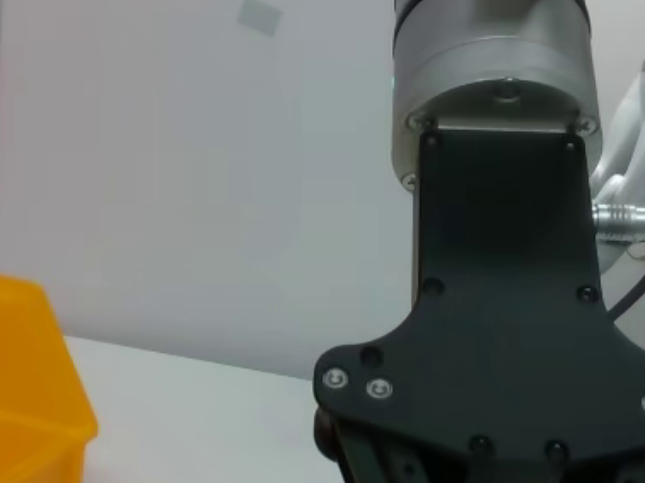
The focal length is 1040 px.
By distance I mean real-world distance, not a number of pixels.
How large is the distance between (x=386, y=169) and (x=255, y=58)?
129 mm

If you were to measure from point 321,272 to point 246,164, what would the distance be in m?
0.101

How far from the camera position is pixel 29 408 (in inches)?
17.98

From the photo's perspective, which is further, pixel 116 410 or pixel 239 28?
pixel 239 28

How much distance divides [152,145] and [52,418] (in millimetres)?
376

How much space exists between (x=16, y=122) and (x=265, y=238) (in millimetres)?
212

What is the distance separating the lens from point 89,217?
811 mm

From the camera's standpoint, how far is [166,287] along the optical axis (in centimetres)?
81.5

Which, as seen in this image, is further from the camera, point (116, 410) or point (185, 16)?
point (185, 16)

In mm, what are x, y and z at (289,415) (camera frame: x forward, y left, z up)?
(694, 22, -117)

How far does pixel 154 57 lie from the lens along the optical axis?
78.9 centimetres

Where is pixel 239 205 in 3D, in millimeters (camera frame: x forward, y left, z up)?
(801, 64, 28)

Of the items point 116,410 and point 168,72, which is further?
point 168,72

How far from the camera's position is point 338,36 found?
0.778 metres

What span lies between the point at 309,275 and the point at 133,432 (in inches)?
8.96

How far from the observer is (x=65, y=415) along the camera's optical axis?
455mm

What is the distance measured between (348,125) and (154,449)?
0.992 feet

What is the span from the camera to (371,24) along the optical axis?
0.776 m

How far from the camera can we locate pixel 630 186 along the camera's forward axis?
6.006 feet

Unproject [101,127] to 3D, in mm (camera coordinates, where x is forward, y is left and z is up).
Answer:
(799, 170, 88)

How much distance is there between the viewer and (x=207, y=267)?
810 millimetres
